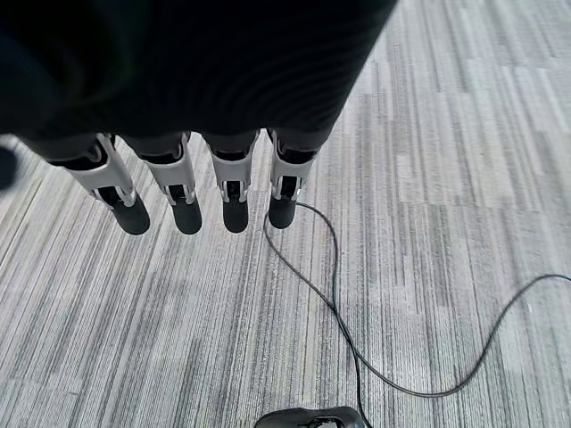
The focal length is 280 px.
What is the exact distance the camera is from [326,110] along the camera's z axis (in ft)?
0.221

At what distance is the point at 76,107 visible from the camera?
5.4cm

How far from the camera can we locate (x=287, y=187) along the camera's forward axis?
127 millimetres

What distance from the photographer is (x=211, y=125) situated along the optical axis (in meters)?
0.066

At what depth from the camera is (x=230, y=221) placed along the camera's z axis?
6.72 inches

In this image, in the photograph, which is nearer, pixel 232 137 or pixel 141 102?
pixel 141 102

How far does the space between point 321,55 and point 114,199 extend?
4.40 inches

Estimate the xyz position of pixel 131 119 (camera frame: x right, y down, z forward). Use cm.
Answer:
(-3.0, -2.3, 6.0)

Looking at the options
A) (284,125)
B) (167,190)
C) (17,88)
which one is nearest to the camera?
(17,88)

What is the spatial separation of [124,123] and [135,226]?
0.336 ft

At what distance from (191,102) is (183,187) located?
0.083 m

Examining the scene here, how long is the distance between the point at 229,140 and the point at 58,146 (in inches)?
1.70

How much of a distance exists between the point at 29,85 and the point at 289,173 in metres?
0.083

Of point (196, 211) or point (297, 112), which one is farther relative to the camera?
point (196, 211)

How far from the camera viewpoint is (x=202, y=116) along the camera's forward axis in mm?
63

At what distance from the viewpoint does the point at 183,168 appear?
0.124m

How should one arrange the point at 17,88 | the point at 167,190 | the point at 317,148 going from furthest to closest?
the point at 167,190 > the point at 317,148 > the point at 17,88

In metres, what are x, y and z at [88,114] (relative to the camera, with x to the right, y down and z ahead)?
(-0.037, -0.023, 0.057)

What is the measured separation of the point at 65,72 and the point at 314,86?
0.045 m

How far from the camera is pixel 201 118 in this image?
0.064m

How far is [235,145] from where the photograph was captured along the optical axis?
0.298 feet

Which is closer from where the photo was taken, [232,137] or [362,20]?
[362,20]

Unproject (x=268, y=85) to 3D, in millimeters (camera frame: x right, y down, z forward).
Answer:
(-1, -29, 58)
